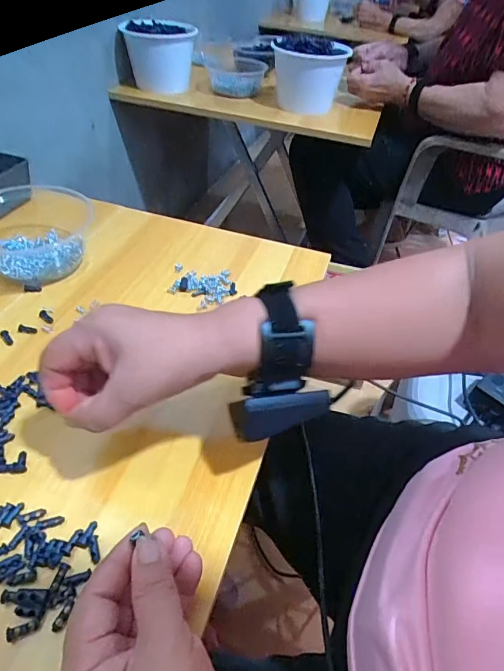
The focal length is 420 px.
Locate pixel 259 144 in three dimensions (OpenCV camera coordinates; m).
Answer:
(0.023, -0.559, 1.222)

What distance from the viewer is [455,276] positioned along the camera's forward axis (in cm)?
27.4

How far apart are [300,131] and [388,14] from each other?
104.2 centimetres

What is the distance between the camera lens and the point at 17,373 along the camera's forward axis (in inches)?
14.39

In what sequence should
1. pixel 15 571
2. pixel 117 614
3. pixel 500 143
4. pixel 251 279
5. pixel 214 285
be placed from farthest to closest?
pixel 500 143 → pixel 251 279 → pixel 214 285 → pixel 15 571 → pixel 117 614

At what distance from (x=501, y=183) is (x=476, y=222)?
0.102 meters

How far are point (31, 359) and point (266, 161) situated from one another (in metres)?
1.151

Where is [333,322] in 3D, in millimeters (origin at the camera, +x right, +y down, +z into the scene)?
(53, -8, 273)

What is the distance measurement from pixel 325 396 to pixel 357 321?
0.062 m

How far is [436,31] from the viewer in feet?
4.911

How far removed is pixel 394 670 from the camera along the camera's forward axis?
0.757 feet

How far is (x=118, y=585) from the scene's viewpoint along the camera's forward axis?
222mm

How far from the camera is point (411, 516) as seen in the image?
296mm

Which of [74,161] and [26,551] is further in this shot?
[74,161]

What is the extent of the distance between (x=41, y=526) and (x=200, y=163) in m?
1.272

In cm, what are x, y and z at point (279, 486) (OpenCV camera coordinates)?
(2.8, 15.7, 43.5)

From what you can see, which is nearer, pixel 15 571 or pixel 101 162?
pixel 15 571

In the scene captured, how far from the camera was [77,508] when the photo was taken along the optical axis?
11.44 inches

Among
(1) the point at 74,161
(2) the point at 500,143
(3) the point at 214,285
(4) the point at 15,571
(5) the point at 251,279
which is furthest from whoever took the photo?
(1) the point at 74,161

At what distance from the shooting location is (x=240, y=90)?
3.177 ft

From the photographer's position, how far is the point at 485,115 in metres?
0.763

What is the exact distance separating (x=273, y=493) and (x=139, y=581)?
0.237 meters

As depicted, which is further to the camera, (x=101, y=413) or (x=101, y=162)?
(x=101, y=162)
